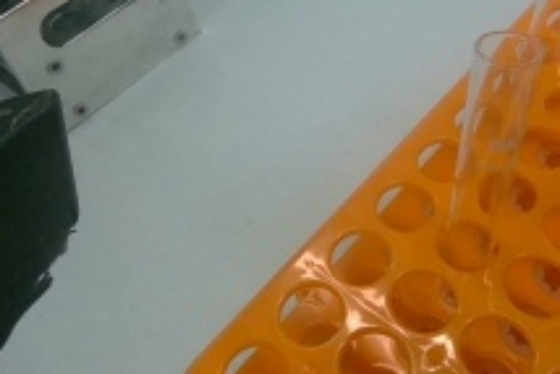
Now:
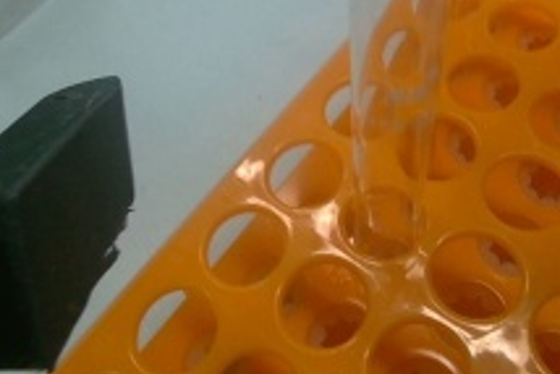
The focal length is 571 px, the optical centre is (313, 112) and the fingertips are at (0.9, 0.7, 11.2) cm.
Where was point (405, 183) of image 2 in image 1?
[483, 217]
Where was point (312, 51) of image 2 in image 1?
[393, 118]
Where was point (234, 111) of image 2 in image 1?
[324, 162]
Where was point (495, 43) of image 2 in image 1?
[549, 118]
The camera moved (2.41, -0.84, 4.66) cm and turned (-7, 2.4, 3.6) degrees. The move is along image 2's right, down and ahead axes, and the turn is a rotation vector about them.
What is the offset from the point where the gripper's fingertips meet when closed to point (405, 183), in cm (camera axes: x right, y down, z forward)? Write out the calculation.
Same point in image 1: (483, 217)
Lens distortion: small
Corrected for the turn = (483, 217) rotated by (7, -2.4, -3.6) degrees = (459, 136)
Shift in x = 459 − 405 = 54 px
Pixels from centre = 459 − 313 = 146 px
Depth = (focal length × move right − pixels from centre × move ahead) ÷ shift = (571 × 2.41 − 146 × 4.66) ÷ 54 = (1376.11 − 680.36) ÷ 54 = 695.75 ÷ 54 = 12.9 cm
Right of the camera = (x − centre x) × depth ÷ focal length = (405 − 313) × 12.9 ÷ 571 = 2.1 cm
Down from the camera = (y − centre y) × depth ÷ focal length = (183 − 112) × 12.9 ÷ 571 = 1.6 cm
Offset = (right, down, depth) − fingertips = (2.1, 1.6, 12.9) − (0.9, 0.7, 11.2) = (1.2, 0.9, 1.7) cm
Between the fingers? maybe
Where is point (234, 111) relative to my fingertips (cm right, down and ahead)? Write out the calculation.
Same point in image 1: (324, 162)
Lens distortion: small
Corrected for the turn = (324, 162) rotated by (7, -2.4, -3.6) degrees = (301, 92)
Shift in x = 301 − 234 = 67 px
Pixels from centre = 301 − 313 = -12 px
Depth = (focal length × move right − pixels from centre × move ahead) ÷ shift = (571 × 2.41 − (-12) × 4.66) ÷ 67 = (1376.11 − (-55.92)) ÷ 67 = 1432.03 ÷ 67 = 21.4 cm
Right of the camera = (x − centre x) × depth ÷ focal length = (234 − 313) × 21.4 ÷ 571 = -3.0 cm
Down from the camera = (y − centre y) × depth ÷ focal length = (111 − 112) × 21.4 ÷ 571 = 0.0 cm
Offset = (right, down, depth) − fingertips = (-3.0, 0.0, 21.4) − (0.9, 0.7, 11.2) = (-3.9, -0.7, 10.2) cm
Between the fingers? no
